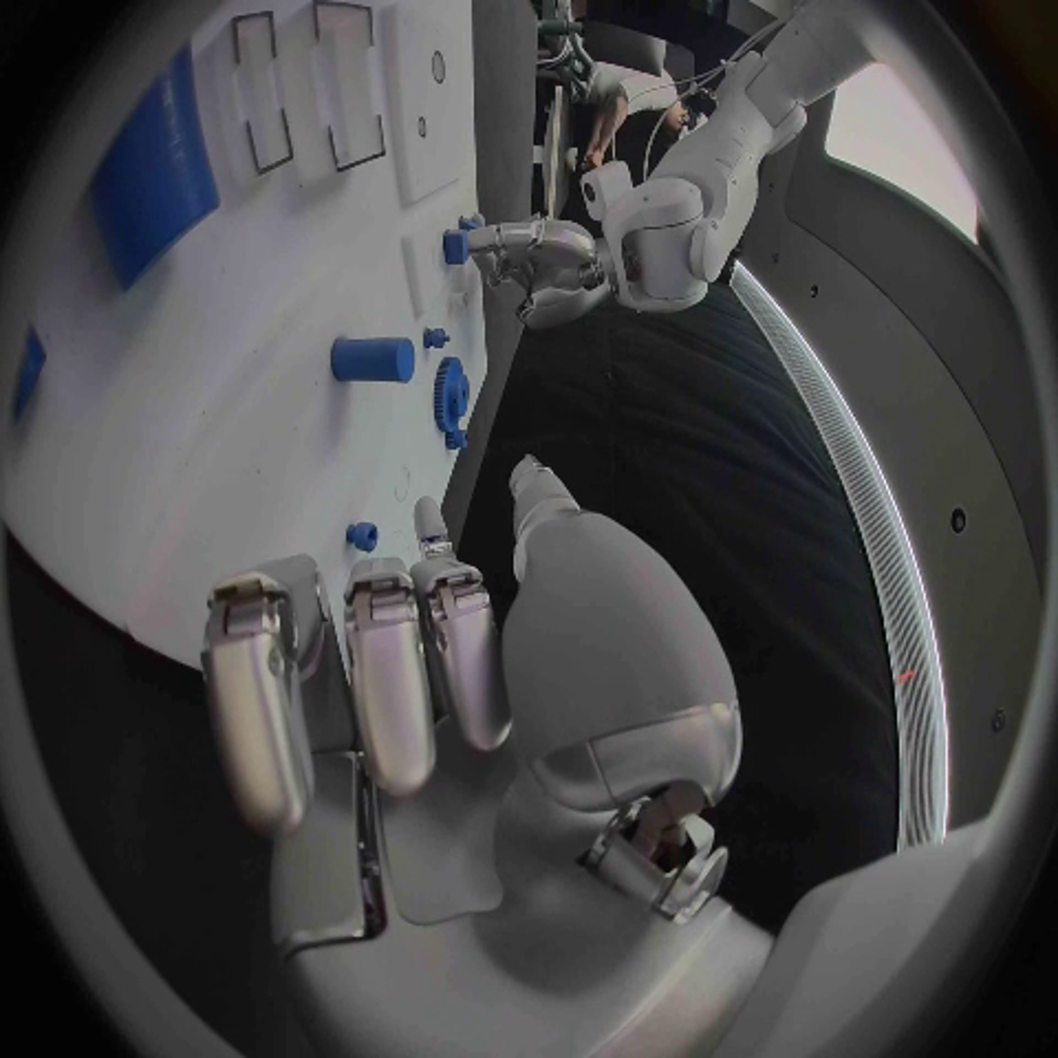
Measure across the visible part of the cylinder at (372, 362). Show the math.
True span ≈ 1.6 cm
Edge pixels: (372, 338), (372, 382)
Apparent span = 382 − 338 = 44 px
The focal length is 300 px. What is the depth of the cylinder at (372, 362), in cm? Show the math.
Distance from the camera = focal length × true span ÷ apparent span = 300 × 1.6 ÷ 44 = 10.9 cm
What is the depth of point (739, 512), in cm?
84.6
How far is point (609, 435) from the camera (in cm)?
95.2
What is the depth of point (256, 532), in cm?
8.5
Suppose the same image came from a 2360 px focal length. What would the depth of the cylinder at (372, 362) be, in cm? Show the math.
Distance from the camera = focal length × true span ÷ apparent span = 2360 × 1.6 ÷ 44 = 85.8 cm
